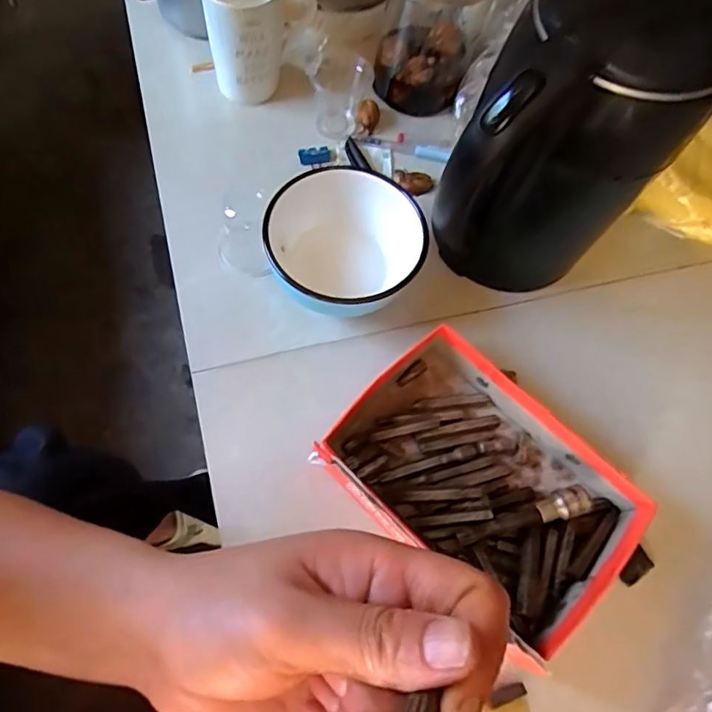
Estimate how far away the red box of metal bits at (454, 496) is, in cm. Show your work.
Endpoints: (368, 384), (602, 598)
Physical span ~ 24.7 cm
Span in the image = sqrt((602 - 368)**2 + (598 - 384)**2) = 317 px
Focal length ~ 540 px
Depth = focal length * physical span / span in the image = 540 * 24.7 / 317 = 42.1 cm
